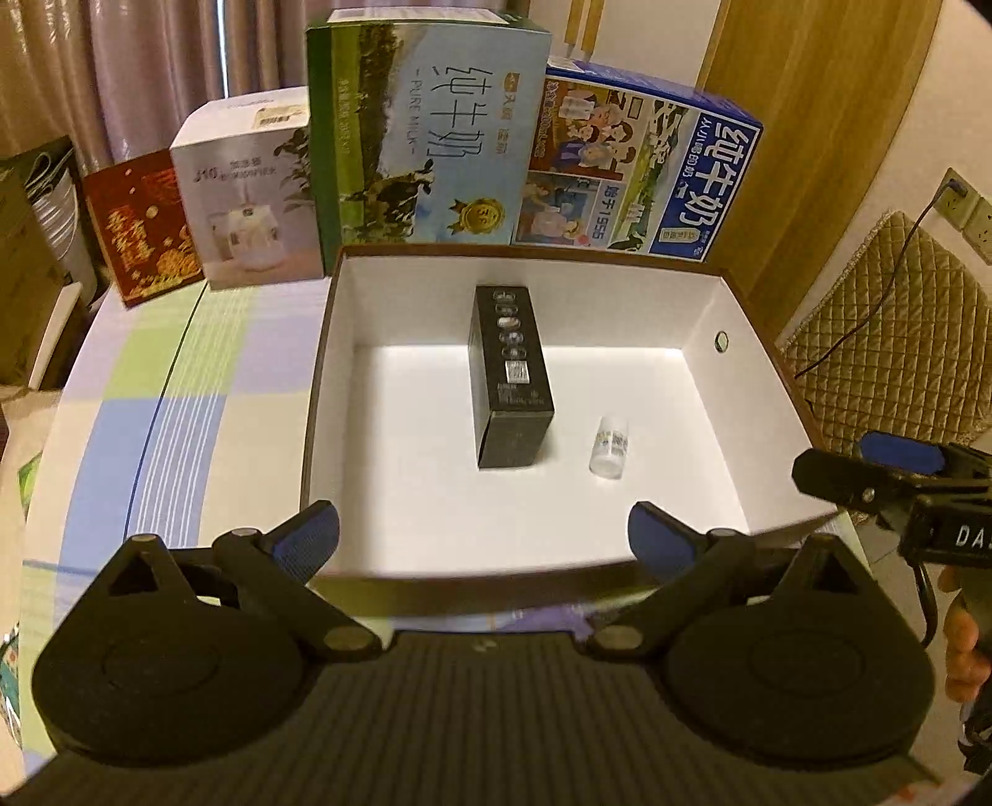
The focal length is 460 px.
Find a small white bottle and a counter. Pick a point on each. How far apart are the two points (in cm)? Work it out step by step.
Small white bottle: pixel (611, 448), depth ≈ 35.5 cm
Counter: pixel (155, 397), depth ≈ 35.5 cm
Offset across the image ≈ 41.2 cm
Depth offset = 35.5 - 35.5 = 0.0 cm
Distance = √(offset across the image² + depth offset²) = √(41.2² + 0.0²) = 41.2 cm
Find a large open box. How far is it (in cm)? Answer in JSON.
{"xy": [707, 323], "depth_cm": 41.7}
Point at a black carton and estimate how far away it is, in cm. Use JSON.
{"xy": [511, 379], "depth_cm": 31.6}
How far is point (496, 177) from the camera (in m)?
0.416
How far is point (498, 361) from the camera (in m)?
0.324
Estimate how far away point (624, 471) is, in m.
0.375
